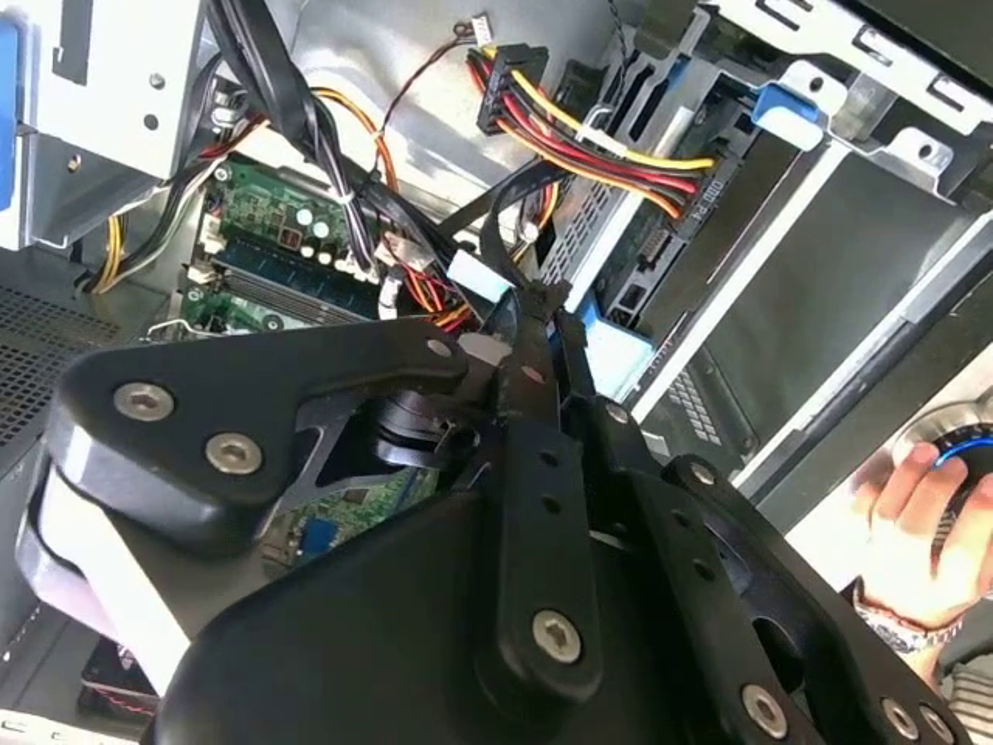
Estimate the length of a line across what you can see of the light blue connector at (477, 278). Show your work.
Physical size ~ 1.5 cm
Opposite edges: (452, 261), (501, 294)
Apparent size = sqrt((501 - 452)**2 + (294 - 261)**2) = 59 px
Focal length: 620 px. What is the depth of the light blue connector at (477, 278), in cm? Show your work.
Depth = focal length * physical size / apparent size = 620 * 1.5 / 59 = 15.8 cm
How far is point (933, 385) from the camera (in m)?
0.177
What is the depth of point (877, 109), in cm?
15.7
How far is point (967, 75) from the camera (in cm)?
13.5
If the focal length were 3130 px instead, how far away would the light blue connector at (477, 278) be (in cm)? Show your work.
Depth = focal length * physical size / apparent size = 3130 * 1.5 / 59 = 79.6 cm
